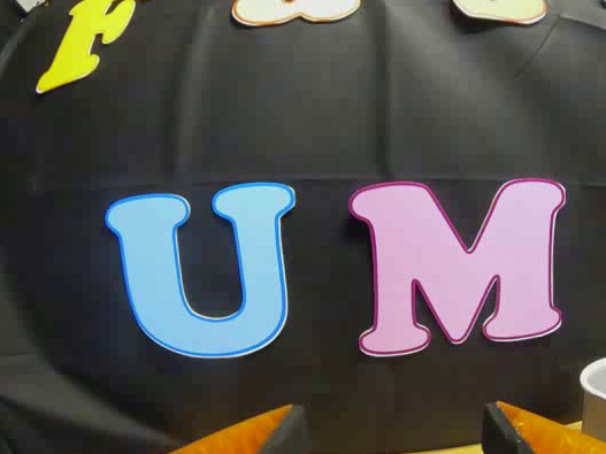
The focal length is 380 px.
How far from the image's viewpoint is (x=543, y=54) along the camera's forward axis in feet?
1.597

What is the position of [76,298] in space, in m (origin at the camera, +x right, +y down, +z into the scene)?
(-0.435, 0.138, 0.588)

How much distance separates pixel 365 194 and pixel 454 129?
0.594ft

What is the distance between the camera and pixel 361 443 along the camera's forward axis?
559mm

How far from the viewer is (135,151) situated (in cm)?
56.5

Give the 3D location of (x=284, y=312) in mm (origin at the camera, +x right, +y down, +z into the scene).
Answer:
(-31, 142, 536)

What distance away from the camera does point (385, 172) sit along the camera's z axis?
51.9cm

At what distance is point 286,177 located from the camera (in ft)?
1.766

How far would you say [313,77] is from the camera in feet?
1.765

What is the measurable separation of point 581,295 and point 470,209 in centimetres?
28.2

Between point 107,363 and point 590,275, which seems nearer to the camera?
point 590,275

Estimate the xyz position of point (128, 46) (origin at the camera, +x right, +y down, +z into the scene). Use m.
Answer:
(-0.360, -0.390, 0.577)

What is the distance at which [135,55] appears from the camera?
573 mm

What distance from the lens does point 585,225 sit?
49.1 centimetres

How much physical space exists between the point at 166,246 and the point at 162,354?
209 mm

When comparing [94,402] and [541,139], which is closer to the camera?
[541,139]

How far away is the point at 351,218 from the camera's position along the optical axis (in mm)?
528

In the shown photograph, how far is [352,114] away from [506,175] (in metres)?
0.260

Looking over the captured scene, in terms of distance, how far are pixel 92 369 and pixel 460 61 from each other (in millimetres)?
910

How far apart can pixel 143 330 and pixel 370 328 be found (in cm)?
38.2
